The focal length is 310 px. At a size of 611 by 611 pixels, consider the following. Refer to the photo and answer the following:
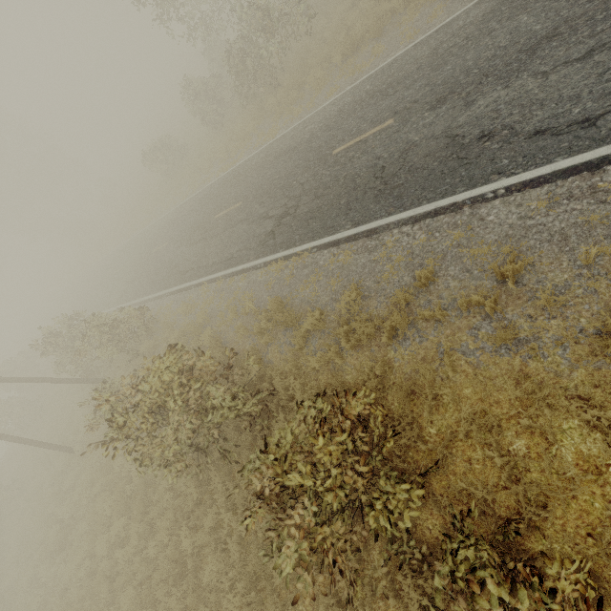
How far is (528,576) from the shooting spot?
3.05 metres

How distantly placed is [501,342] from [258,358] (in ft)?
20.5

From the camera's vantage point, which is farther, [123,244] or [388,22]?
[123,244]

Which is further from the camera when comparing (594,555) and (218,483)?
(218,483)

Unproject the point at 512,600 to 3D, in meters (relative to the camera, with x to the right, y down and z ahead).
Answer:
(1.86, 2.66, 2.75)

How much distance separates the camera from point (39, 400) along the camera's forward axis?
80.1 ft

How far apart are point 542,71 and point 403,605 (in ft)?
34.3

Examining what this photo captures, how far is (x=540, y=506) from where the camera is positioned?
14.0ft

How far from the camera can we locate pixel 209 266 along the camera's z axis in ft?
44.9

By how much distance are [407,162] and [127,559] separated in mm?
14182

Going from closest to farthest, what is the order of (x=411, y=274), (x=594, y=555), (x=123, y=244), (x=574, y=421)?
(x=594, y=555) < (x=574, y=421) < (x=411, y=274) < (x=123, y=244)

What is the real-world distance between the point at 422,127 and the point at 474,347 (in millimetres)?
6168

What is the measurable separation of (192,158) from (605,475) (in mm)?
27035

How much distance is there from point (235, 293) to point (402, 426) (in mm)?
7805

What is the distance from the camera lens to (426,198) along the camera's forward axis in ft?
24.0

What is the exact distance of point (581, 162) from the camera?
541 cm

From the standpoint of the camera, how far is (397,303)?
6.73 meters

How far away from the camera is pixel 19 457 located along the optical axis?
21.1m

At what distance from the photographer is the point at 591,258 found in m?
4.74

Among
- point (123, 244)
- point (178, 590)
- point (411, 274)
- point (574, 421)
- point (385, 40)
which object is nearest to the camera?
point (574, 421)
